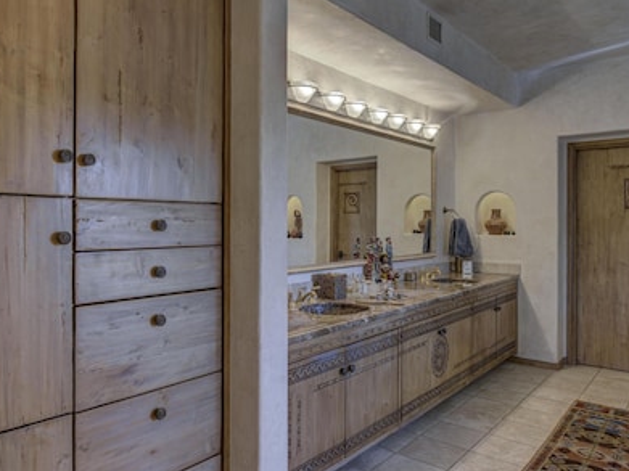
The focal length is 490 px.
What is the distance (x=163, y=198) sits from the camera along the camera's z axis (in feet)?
5.80

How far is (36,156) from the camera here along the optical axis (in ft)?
4.65

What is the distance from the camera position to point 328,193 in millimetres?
3673

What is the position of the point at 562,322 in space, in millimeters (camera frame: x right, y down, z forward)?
(2426, 854, 5014)

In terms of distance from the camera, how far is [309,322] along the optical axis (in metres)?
2.56

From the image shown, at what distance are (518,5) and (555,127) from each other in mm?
1783

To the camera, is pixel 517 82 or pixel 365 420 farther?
pixel 517 82

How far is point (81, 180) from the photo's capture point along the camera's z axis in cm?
152

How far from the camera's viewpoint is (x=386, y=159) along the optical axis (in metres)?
4.37

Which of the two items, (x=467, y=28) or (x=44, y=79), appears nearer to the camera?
(x=44, y=79)

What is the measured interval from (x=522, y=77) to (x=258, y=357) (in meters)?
4.29

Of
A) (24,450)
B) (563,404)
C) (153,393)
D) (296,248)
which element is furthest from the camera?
(563,404)

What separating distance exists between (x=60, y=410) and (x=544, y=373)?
14.8 feet

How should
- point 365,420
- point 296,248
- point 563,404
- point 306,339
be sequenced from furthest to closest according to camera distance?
1. point 563,404
2. point 296,248
3. point 365,420
4. point 306,339

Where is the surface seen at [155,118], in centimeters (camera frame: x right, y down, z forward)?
(-58, -43, 174)

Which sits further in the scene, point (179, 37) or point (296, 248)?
point (296, 248)

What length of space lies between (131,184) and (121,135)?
167mm

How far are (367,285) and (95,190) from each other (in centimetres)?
249

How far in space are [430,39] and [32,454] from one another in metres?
3.29

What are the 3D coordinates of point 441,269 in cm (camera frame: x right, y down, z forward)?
(128, 34, 511)

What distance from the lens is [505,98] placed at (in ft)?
15.3

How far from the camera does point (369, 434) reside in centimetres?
285

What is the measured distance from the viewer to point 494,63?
14.5 ft
